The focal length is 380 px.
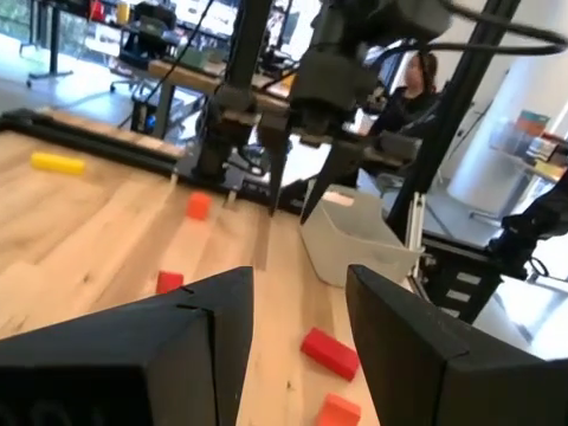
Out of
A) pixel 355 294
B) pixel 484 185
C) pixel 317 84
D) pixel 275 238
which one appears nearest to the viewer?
pixel 355 294

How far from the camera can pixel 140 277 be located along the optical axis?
42.8 centimetres

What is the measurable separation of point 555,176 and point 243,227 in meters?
3.874

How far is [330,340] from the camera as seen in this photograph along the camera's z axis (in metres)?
0.417

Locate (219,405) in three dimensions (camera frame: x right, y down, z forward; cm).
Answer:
(-1.1, 3.3, 6.4)

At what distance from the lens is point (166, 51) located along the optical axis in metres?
3.523

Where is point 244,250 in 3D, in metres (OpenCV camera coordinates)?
(-0.058, 0.054, 0.554)

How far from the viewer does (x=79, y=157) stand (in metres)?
0.651

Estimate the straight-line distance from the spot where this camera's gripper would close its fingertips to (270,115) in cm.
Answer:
26.4

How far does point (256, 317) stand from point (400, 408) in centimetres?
37.2

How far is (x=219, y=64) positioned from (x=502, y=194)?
3.202m

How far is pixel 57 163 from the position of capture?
58.2cm

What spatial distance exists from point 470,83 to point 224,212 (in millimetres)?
455

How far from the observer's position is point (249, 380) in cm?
35.2

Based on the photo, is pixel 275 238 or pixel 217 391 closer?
pixel 217 391

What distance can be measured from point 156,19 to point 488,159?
347.3 cm

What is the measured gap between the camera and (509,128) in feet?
12.598

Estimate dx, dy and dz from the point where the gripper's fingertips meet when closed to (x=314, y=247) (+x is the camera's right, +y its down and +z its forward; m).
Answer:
(0.039, 0.032, 0.463)

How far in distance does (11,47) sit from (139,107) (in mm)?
3203

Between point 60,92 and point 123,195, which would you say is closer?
point 123,195

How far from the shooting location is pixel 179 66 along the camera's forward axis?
199.1cm

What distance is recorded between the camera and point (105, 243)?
463 mm

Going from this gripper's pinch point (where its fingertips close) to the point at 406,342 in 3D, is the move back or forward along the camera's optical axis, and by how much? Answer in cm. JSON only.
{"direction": "back", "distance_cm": 4.0}

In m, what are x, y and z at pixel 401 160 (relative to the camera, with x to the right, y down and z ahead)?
(0.107, -0.048, 0.355)

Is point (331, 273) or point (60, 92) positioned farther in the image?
point (60, 92)

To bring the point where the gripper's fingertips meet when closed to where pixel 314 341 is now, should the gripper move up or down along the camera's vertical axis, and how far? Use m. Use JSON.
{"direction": "down", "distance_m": 0.117}

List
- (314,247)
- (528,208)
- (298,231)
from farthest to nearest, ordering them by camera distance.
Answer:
(528,208), (298,231), (314,247)
